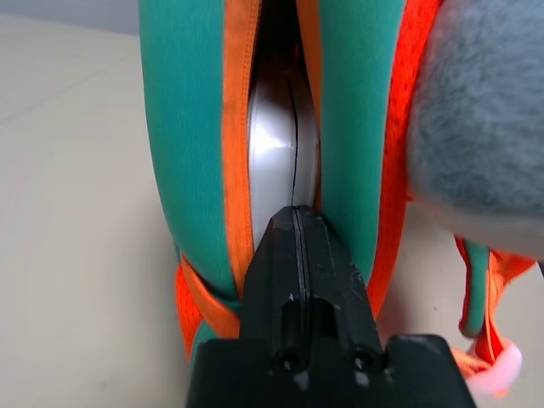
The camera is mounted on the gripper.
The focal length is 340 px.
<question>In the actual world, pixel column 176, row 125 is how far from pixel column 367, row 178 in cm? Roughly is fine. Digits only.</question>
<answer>5</answer>
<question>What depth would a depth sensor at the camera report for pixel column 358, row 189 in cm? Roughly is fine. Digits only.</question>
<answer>9</answer>
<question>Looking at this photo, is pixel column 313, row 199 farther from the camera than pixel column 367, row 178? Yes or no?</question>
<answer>yes</answer>
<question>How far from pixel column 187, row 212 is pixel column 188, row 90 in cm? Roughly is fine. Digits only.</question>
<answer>3</answer>
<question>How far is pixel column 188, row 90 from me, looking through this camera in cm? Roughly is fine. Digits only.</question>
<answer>8</answer>
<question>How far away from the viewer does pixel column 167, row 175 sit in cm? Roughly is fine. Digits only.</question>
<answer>9</answer>
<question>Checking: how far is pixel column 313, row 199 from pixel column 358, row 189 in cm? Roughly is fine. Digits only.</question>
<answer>3</answer>
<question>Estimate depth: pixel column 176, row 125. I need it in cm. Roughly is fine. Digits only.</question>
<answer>8</answer>
